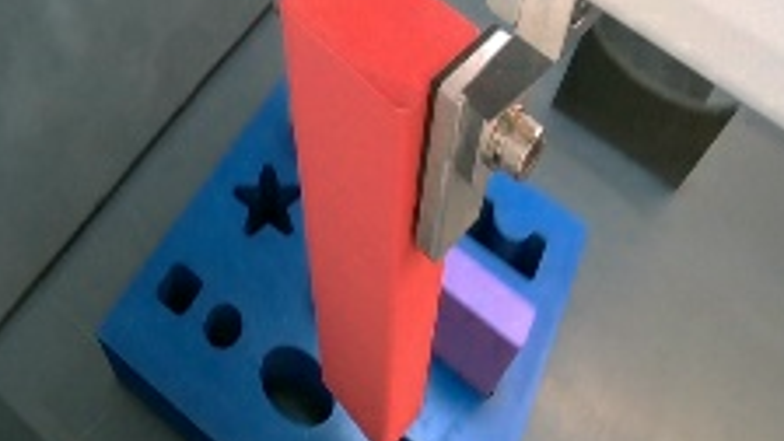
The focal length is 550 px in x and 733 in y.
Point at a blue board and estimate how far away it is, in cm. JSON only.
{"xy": [218, 334], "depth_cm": 34.3}
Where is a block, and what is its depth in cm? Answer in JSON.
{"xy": [481, 320], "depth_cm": 28.3}
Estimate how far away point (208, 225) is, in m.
0.35
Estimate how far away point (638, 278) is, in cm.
42.7
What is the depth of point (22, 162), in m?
0.36
